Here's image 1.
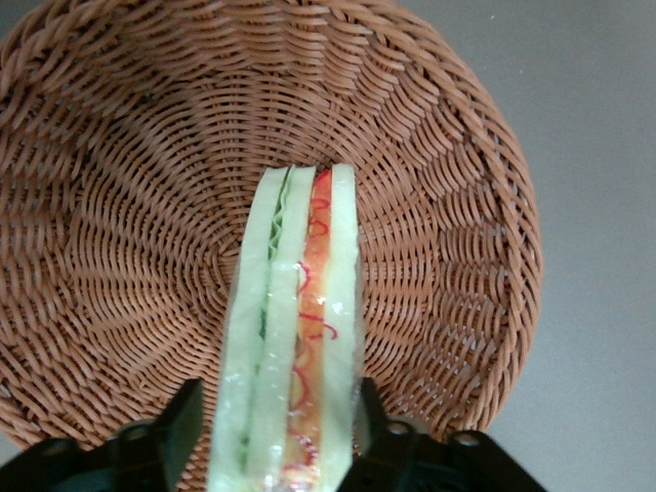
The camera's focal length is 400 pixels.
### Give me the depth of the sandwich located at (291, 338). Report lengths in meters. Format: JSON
{"answer_m": 0.149}

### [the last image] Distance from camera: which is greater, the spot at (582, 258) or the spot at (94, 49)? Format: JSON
{"answer": "spot at (582, 258)"}

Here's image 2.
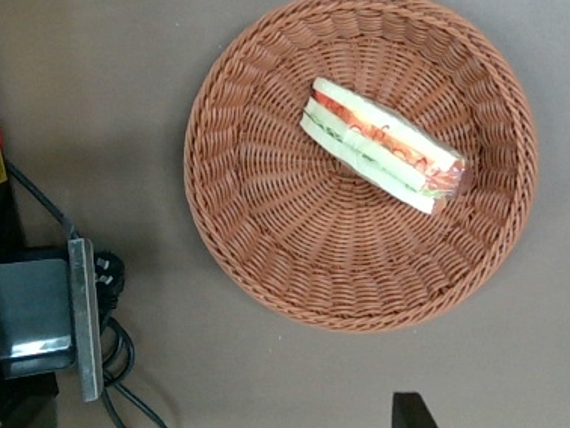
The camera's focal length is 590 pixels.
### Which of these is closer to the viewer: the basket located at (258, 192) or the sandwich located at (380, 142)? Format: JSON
{"answer": "sandwich"}

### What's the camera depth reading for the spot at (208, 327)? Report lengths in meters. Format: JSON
{"answer_m": 0.605}

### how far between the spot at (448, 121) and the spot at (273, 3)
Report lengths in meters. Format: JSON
{"answer_m": 0.185}

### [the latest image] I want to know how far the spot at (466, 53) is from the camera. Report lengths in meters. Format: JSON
{"answer_m": 0.451}

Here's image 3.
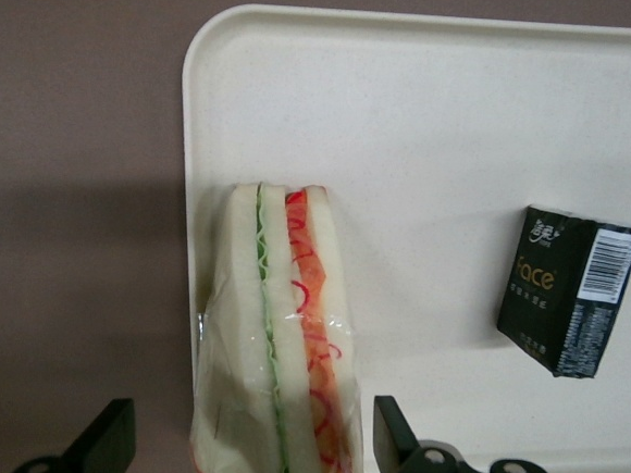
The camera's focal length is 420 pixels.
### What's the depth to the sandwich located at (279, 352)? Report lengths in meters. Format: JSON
{"answer_m": 0.158}

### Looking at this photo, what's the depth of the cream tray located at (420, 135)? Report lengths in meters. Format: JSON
{"answer_m": 0.221}

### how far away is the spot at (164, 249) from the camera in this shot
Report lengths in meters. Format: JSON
{"answer_m": 0.221}

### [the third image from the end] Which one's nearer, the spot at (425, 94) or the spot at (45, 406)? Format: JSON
{"answer": "spot at (425, 94)"}

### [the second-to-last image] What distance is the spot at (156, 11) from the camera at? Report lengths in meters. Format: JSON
{"answer_m": 0.515}

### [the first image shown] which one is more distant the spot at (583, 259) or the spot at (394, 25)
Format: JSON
{"answer": "spot at (583, 259)"}

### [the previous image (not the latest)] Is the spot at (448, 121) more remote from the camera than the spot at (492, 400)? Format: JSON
{"answer": false}

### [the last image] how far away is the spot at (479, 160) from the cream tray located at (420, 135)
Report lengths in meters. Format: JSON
{"answer_m": 0.036}

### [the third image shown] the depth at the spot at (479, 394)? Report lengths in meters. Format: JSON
{"answer_m": 0.257}

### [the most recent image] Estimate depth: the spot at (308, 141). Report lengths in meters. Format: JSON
{"answer_m": 0.216}

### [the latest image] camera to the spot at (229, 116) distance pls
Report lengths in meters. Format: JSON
{"answer_m": 0.210}

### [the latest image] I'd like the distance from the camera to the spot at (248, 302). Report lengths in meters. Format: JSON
{"answer_m": 0.168}

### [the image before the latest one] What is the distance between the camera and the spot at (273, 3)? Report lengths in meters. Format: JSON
{"answer_m": 0.502}

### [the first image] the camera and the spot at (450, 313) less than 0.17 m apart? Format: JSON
{"answer": false}

